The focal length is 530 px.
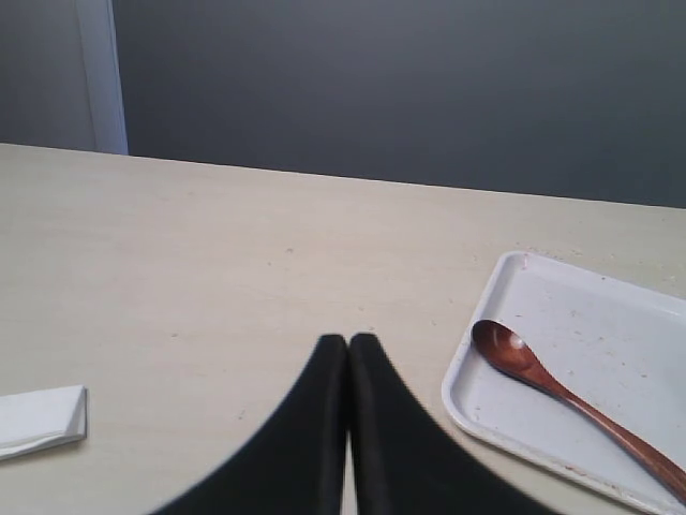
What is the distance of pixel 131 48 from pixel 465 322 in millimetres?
722

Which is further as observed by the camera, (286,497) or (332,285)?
(332,285)

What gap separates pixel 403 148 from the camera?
3.152 ft

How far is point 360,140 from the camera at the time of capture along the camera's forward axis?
95.1 cm

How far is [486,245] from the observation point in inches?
22.99

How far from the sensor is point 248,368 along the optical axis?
38.4cm

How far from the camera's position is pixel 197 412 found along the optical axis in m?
0.346

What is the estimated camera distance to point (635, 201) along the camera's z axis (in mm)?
986

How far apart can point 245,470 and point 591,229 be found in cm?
65.8

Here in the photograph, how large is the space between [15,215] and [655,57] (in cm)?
93.3

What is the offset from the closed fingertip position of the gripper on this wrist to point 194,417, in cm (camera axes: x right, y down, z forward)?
(-9.6, 8.7, 22.2)

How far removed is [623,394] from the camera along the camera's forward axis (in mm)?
407

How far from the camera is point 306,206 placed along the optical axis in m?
0.618

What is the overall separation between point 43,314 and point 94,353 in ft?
0.219

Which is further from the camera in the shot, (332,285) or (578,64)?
(578,64)

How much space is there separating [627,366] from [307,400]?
431 mm

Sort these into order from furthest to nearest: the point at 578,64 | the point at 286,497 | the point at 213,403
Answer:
the point at 578,64 → the point at 213,403 → the point at 286,497

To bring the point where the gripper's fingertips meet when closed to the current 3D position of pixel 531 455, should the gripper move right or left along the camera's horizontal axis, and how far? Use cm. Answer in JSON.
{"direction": "right", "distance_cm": 11.8}

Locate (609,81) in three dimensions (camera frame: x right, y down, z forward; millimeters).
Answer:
(445, -253, 885)

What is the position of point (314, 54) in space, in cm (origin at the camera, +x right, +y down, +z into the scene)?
(-4.4, -29.7, 87.6)

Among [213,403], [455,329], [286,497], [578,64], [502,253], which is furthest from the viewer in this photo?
[578,64]

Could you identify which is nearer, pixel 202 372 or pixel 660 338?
pixel 202 372

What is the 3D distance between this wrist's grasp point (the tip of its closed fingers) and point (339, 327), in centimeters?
31.8

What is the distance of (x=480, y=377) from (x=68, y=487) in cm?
27.8

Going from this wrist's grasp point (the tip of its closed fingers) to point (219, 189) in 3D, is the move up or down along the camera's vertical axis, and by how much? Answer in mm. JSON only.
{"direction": "up", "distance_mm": 85}

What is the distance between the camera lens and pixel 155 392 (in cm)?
35.7

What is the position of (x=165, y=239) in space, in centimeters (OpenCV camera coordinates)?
(-17.4, 0.6, 52.6)
